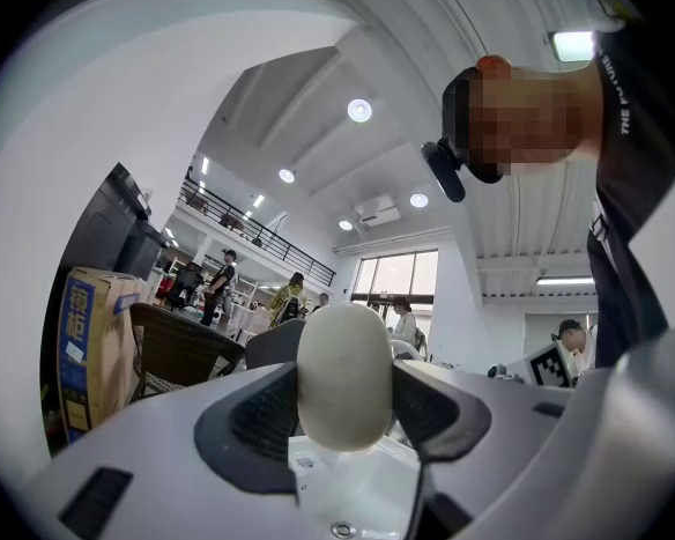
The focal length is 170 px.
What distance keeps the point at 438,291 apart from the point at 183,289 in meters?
6.031

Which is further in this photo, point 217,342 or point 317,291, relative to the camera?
point 317,291

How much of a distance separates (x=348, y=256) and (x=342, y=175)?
351.5cm

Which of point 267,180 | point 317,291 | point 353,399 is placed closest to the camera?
point 353,399

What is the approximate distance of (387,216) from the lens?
582.0 cm

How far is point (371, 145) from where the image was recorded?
4.148 metres

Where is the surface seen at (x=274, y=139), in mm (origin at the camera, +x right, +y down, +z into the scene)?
(-2012, -4215, 4768)

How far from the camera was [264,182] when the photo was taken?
5.483 meters

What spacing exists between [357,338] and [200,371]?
712 mm

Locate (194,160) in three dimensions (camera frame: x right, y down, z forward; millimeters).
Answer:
(-4536, -3570, 4204)

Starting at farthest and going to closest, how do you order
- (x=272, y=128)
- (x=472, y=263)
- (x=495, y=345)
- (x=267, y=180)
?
(x=267, y=180)
(x=272, y=128)
(x=495, y=345)
(x=472, y=263)

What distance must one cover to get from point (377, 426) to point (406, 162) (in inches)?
213.88

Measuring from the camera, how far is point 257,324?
243.9 cm

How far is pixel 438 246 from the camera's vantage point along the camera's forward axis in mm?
5289

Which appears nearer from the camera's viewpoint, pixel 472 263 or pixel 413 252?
pixel 472 263

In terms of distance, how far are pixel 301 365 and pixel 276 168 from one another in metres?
6.817

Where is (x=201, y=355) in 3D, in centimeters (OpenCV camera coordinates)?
(-46.9, 28.8, 47.4)

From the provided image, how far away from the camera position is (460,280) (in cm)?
434.6

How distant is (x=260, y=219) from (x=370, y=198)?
13.478 feet

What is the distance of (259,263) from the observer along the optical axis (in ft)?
18.481

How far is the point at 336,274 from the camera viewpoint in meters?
7.729

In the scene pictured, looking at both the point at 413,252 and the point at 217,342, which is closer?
the point at 217,342

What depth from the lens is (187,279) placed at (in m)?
2.549
